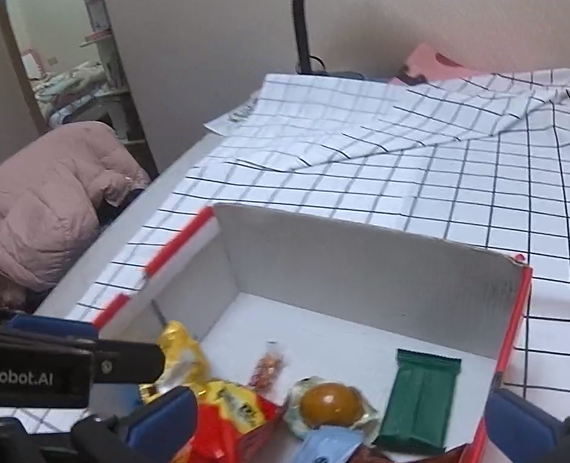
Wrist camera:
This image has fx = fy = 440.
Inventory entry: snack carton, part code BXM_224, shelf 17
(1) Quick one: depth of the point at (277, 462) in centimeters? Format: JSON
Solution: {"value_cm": 30.1}
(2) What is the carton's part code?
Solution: BXM_224
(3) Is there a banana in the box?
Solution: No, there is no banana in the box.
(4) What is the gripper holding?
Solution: Nothing clearly visible
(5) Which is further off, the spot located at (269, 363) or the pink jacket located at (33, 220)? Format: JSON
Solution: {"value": "pink jacket"}
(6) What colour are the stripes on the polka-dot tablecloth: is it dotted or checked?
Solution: Checked
